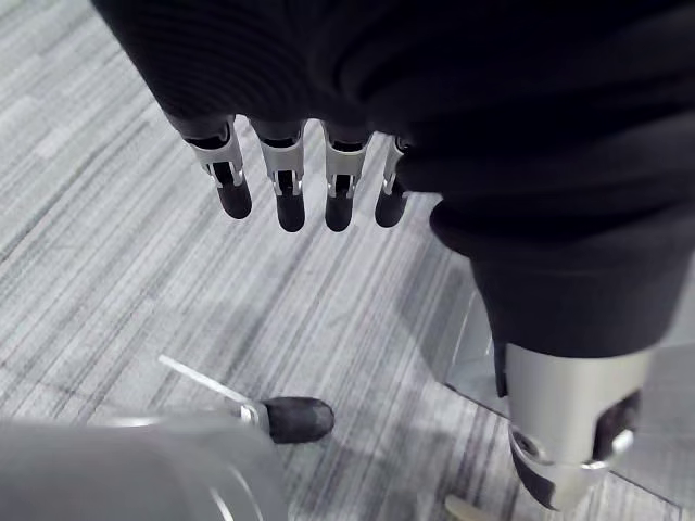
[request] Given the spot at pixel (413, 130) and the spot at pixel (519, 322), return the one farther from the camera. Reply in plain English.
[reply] The spot at pixel (519, 322) is the farther one.
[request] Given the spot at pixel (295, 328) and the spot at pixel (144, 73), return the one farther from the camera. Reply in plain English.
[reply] The spot at pixel (295, 328) is the farther one.
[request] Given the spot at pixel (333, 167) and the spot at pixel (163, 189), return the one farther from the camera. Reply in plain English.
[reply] The spot at pixel (163, 189) is the farther one.
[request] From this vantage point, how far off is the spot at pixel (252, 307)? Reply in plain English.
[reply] 23 inches or so.
